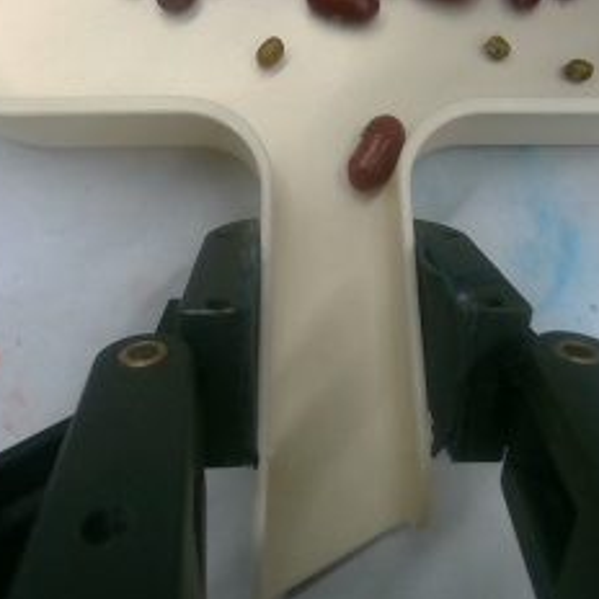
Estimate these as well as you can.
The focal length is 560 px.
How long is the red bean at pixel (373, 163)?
0.014 m.
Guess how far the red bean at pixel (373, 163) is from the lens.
0.101 m.
